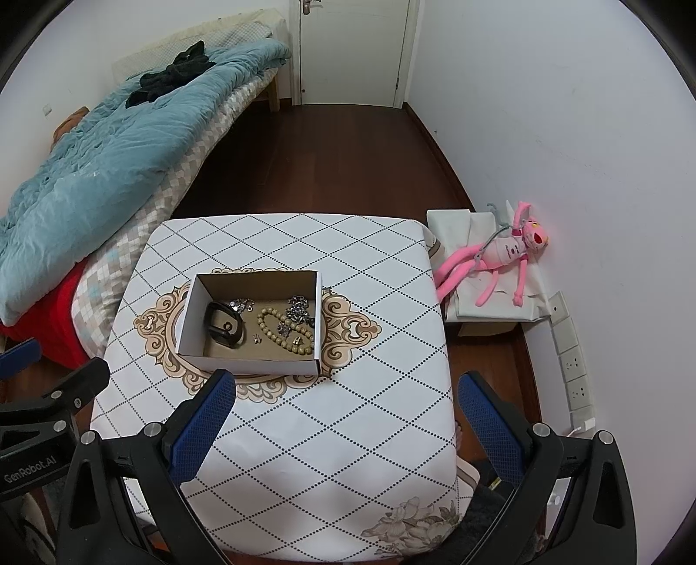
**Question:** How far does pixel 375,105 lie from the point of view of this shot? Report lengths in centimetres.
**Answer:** 184.6 cm

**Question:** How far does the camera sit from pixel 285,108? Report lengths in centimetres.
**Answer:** 175.7 cm

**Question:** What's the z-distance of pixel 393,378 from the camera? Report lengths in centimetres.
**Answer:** 34.5 cm

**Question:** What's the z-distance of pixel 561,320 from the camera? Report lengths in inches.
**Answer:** 23.2 in

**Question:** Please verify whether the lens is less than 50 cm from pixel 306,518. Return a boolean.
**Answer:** true

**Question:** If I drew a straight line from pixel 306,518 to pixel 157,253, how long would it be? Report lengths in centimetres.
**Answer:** 51.8 cm

